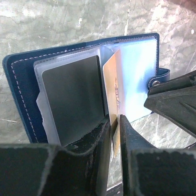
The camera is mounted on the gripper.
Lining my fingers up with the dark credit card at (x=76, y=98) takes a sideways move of 41 mm left.
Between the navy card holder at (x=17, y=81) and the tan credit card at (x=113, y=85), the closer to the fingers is the tan credit card.
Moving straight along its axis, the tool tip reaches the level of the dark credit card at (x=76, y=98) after 6 mm.
